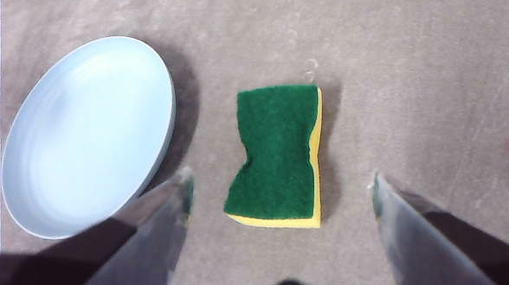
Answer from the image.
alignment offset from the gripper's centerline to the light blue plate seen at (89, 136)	Left by 0.195 meters / down by 0.099 meters.
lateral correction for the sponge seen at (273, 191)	Left by 0.006 meters.
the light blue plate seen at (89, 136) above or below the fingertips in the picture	Above.
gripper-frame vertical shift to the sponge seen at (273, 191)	Down by 0.078 meters.
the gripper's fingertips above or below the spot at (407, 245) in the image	Above.
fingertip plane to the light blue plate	0.242 meters.
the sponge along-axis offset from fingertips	0.111 meters.
